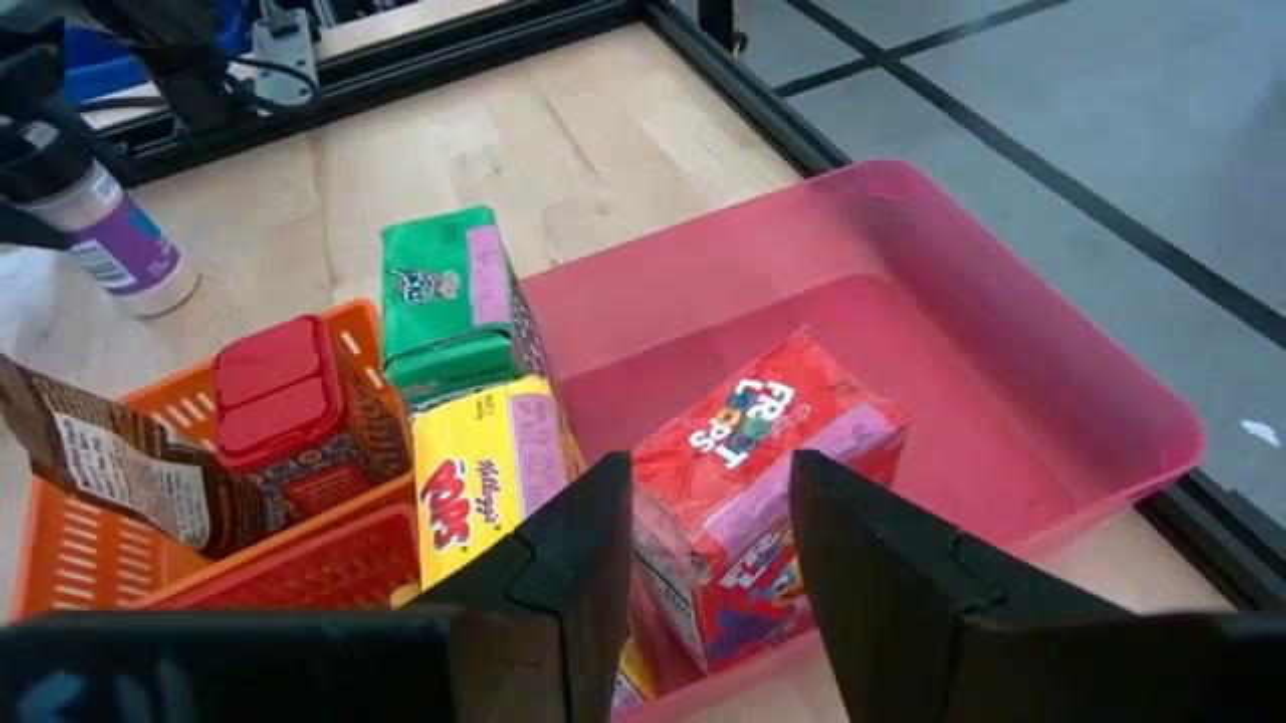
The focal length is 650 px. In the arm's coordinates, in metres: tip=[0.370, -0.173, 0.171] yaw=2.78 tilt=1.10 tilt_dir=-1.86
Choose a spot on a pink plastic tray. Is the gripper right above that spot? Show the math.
Pink plastic tray: pixel (1045, 382)
Spot straight below the gripper: (732, 668)
Gap right in the picture ≈ 0.140 m
Gap up in the picture ≈ 0.118 m
Picture right, in the arm's axes = (cos(yaw), sin(yaw)) = (cos(2.78), sin(2.78)) = (-0.935, 0.354)
Picture up, in the arm's axes = (-sin(yaw), cos(yaw)) = (-0.354, -0.935)
Move = gap right × picture right + gap up × picture up = 0.140 × (-0.935, 0.354) + 0.118 × (-0.354, -0.935) = (-0.173, -0.061) m
New position = tip + move = (0.370, -0.173) + (-0.173, -0.061) = (0.197, -0.234) m
Length of the move = √((-0.173)² + (-0.061)²) = 0.183 m
Lined up (within 0.02 m)? 0.183 ≥ 0.02, so no
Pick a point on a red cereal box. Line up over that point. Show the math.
Red cereal box: pixel (764, 483)
Spot straight below the gripper: (732, 668)
Gap right in the picture ≈ 0.012 m
Gap up in the picture ≈ 0.023 m
Picture right, in the arm's axes = (cos(yaw), sin(yaw)) = (cos(2.78), sin(2.78)) = (-0.935, 0.354)
Picture up, in the arm's axes = (-sin(yaw), cos(yaw)) = (-0.354, -0.935)
Move = gap right × picture right + gap up × picture up = 0.012 × (-0.935, 0.354) + 0.023 × (-0.354, -0.935) = (-0.019, -0.017) m
New position = tip + move = (0.370, -0.173) + (-0.019, -0.017) = (0.351, -0.190) m
Length of the move = √((-0.019)² + (-0.017)²) = 0.025 m
Lined up already (within 0.02 m)? 0.025 ≥ 0.02, so no
